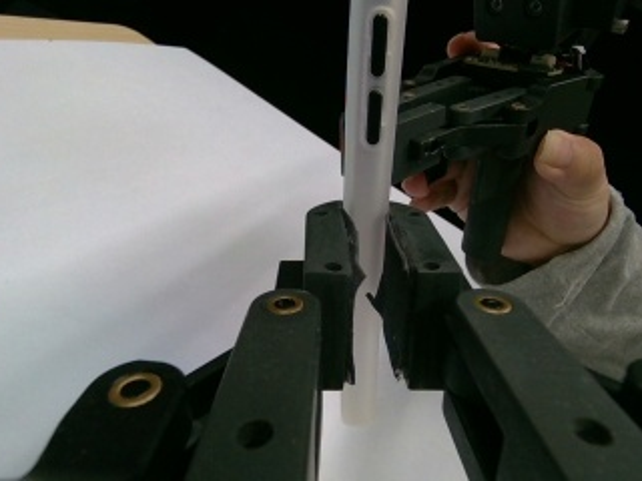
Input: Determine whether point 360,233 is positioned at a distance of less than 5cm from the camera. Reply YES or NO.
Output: NO
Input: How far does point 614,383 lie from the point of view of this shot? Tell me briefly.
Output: 6.4cm or so.
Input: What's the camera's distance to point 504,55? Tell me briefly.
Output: Roughly 21.0cm from the viewpoint.
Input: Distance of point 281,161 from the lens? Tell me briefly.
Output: Close to 45.9cm.
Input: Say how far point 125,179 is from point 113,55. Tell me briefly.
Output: Looks like 22.3cm.
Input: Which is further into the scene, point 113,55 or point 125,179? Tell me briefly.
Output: point 113,55
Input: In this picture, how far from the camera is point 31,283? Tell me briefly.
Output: About 22.5cm.
